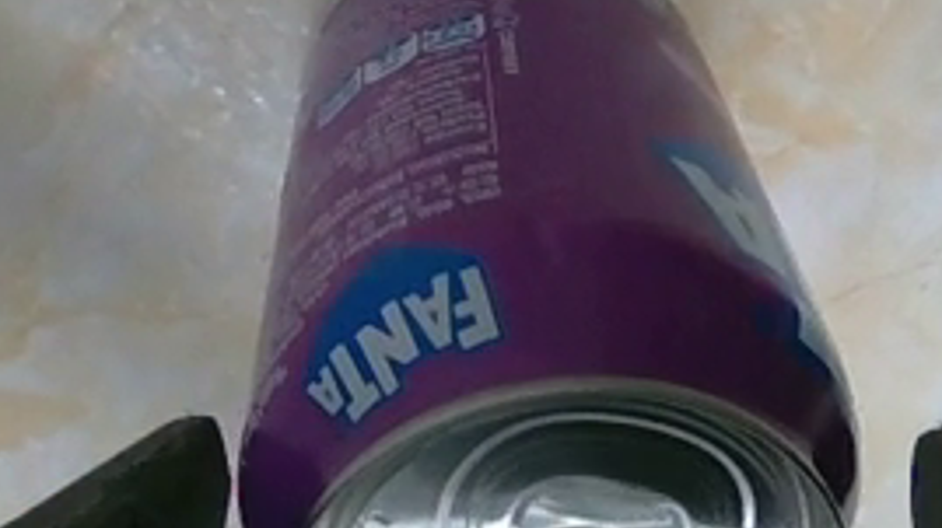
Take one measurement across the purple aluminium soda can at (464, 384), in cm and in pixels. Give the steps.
Actual size ≈ 5.8 cm
Endpoints: (242, 466), (794, 263)
Size in pixels = sqrt((794 - 242)^2 + (466 - 263)^2) = 588 px
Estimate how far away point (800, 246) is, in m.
0.249
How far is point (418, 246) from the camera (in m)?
0.130
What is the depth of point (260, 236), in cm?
23.4
